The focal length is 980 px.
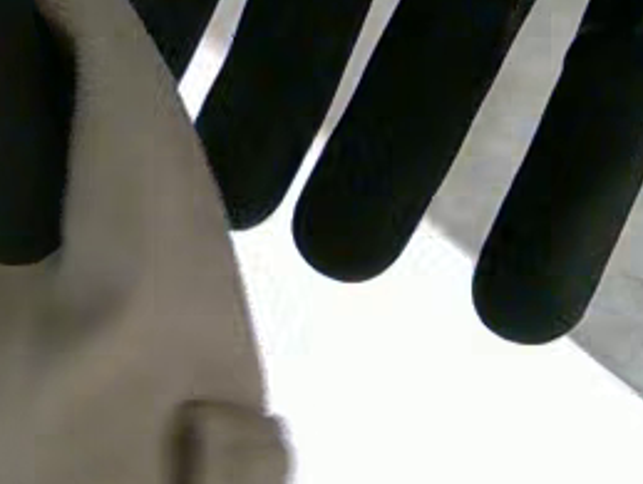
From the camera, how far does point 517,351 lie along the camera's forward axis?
626 mm

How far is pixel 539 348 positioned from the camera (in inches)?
25.66

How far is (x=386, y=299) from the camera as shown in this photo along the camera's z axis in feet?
1.90

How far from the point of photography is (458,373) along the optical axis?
55.0cm

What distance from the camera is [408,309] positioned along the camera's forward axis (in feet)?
1.93

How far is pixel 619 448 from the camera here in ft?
1.95

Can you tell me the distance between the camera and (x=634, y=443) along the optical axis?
23.99 inches

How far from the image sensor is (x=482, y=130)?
0.70 meters
